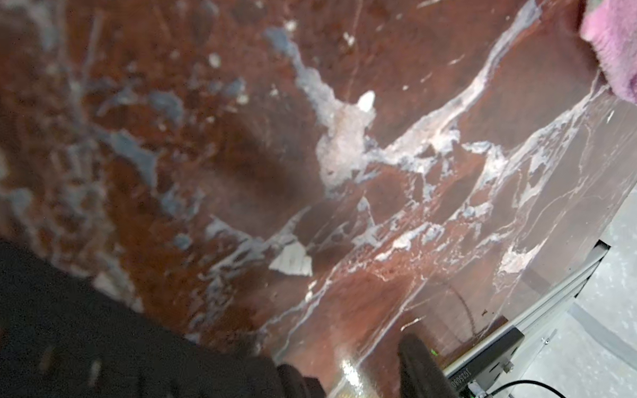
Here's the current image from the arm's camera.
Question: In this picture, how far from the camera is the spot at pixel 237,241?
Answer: ~8.1 centimetres

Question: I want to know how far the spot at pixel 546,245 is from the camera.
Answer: ~25.1 centimetres

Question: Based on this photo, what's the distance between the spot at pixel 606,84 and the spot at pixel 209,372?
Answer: ~19.6 centimetres

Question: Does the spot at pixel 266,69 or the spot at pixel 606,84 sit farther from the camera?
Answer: the spot at pixel 606,84

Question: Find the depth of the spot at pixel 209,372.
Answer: ~7.8 centimetres

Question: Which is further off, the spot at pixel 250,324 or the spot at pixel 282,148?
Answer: the spot at pixel 250,324

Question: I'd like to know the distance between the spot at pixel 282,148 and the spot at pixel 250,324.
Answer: ~5.1 centimetres

